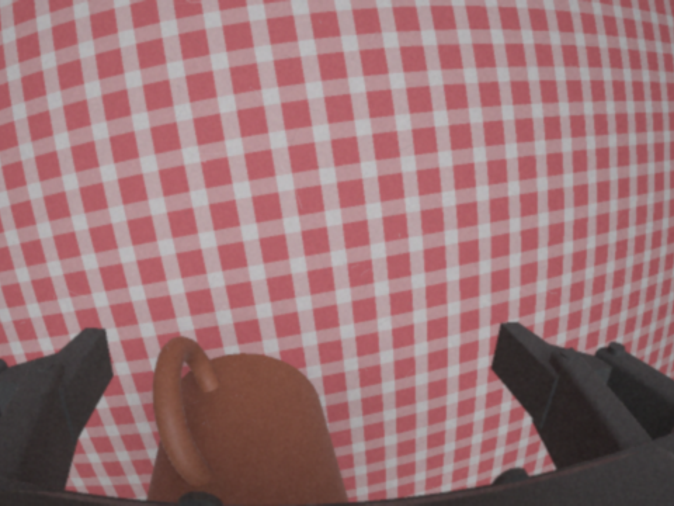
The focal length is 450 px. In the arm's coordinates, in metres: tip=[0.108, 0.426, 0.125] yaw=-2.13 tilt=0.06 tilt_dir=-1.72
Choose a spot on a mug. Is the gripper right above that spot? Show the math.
Mug: at (240, 430)
Going straight down, the gripper lands at: (276, 243)
Gap right in the picture ≈ -0.019 m
Gap up in the picture ≈ -0.057 m
Picture right, in the arm's axes = (cos(yaw), sin(yaw)) = (cos(-2.13), sin(-2.13)) = (-0.531, -0.848)
Picture up, in the arm's axes = (-sin(yaw), cos(yaw)) = (0.848, -0.531)
Move = gap right × picture right + gap up × picture up = -0.019 × (-0.531, -0.848) + (-0.057) × (0.848, -0.531) = (-0.038, 0.046) m
New position = tip + move = (0.108, 0.426) + (-0.038, 0.046) = (0.070, 0.472) m
Distance to move = √((-0.038)² + 0.046²) = 0.060 m
Lined up (within 0.02 m)? 0.060 ≥ 0.02, so no
